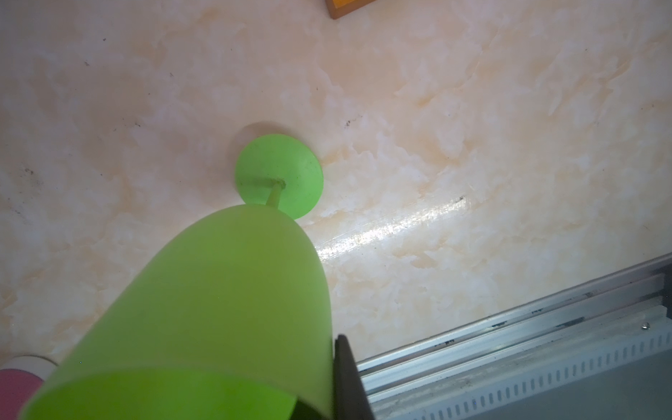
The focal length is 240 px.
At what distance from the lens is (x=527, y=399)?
31.5 centimetres

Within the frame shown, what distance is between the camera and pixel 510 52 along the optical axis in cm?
21.0

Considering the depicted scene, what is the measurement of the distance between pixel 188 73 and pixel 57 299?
0.237 m

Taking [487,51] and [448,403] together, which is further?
[448,403]

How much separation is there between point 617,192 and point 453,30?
0.237 meters

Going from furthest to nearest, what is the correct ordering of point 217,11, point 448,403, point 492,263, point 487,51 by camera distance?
1. point 448,403
2. point 492,263
3. point 487,51
4. point 217,11

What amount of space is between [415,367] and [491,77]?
29.5cm

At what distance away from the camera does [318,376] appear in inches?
2.46

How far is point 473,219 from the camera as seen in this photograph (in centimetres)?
24.7

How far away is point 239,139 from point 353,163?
3.99 inches

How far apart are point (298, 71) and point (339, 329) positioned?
24.0 centimetres

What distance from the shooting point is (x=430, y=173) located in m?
0.230

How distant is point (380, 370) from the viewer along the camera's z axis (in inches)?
11.18

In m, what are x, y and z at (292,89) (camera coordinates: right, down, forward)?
(-0.036, -0.093, 0.200)

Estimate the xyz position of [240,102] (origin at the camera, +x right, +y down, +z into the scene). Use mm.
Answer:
(-79, -83, 198)

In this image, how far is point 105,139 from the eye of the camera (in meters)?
0.195

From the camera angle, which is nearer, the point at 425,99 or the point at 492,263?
the point at 425,99

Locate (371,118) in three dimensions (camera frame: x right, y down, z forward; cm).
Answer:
(3.1, -7.5, 21.2)

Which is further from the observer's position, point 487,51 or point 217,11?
point 487,51

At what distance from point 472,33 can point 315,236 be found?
0.694 feet

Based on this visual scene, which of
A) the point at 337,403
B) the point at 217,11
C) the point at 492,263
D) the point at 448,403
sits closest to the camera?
the point at 337,403

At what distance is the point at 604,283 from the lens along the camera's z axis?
0.285m

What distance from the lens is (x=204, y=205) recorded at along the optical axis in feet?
0.708
